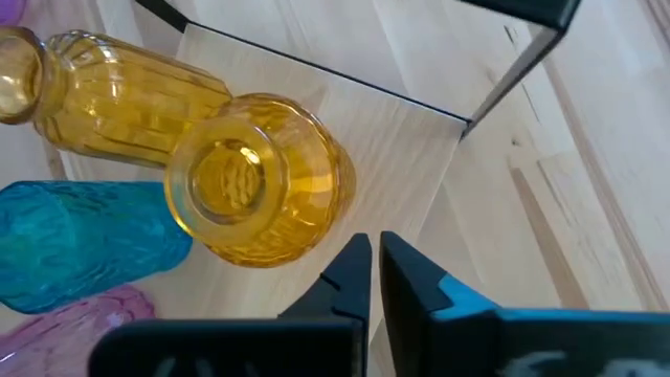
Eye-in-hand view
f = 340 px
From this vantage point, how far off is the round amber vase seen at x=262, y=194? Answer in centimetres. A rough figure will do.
12
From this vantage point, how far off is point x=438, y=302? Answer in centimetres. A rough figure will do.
6
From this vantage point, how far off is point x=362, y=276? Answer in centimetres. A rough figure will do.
7
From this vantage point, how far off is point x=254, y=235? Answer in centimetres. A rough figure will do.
12
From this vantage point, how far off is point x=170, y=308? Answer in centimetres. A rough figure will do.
24
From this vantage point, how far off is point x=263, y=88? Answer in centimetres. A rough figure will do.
22
